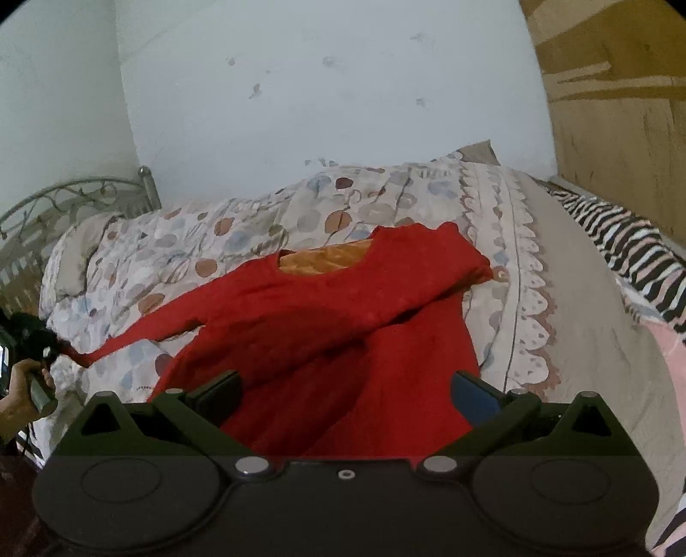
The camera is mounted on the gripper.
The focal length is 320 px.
- depth to the quilt at column 240, row 232 (inches): 27.2
- the spot at pixel column 237, row 248 range from camera (inches): 26.7
- distance from camera to the spot at pixel column 435, row 90 (inches): 47.1
- lens-to-spot at pixel column 386, row 163 distance (inches): 56.1
- front-most of the spot at pixel column 505, row 387, the spot at pixel column 440, row 423: spot at pixel column 440, row 423
- depth at the spot at pixel column 389, row 133 (inches): 53.1
- depth reading for the spot at pixel column 290, row 248 (inches): 24.7
- range the spot at pixel column 440, row 423 to the spot at pixel column 389, row 133 (inches): 56.7
